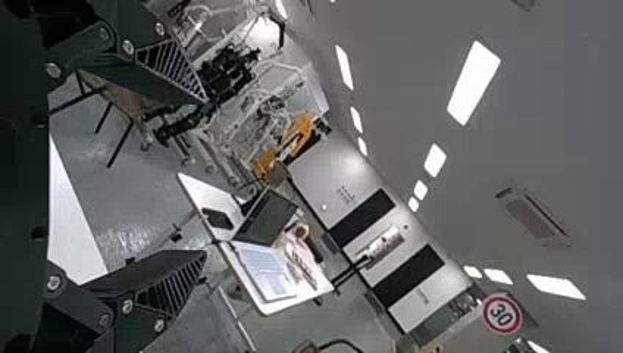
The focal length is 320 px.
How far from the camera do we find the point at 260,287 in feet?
3.401

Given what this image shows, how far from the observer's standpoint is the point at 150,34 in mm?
133

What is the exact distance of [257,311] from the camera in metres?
0.951

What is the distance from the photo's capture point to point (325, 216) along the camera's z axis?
8.886 metres

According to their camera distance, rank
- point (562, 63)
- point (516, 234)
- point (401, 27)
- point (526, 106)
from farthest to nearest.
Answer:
point (516, 234)
point (401, 27)
point (526, 106)
point (562, 63)

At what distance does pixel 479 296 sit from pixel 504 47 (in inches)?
325.19

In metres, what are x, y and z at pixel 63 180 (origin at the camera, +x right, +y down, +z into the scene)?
(-0.415, 0.008, 0.519)

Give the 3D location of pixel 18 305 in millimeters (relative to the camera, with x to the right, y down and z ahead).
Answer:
(-72, 31, 77)

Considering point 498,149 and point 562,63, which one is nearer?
point 562,63

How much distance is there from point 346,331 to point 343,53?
444.2 centimetres

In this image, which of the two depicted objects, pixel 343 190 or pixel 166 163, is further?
pixel 343 190

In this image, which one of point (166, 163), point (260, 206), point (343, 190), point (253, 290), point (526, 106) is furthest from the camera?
point (343, 190)

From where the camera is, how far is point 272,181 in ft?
15.660

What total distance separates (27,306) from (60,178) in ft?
1.837

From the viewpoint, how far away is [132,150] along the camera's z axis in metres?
2.682

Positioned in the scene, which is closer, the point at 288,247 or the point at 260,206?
the point at 260,206

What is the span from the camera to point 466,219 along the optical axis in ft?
19.226

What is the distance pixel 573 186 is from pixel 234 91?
332.1cm

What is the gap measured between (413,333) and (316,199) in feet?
14.993

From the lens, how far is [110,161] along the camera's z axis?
6.918ft

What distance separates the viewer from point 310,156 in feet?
29.663

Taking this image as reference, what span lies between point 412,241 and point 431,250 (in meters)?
0.580

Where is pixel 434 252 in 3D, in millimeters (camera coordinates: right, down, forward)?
(3274, 2151, 8855)
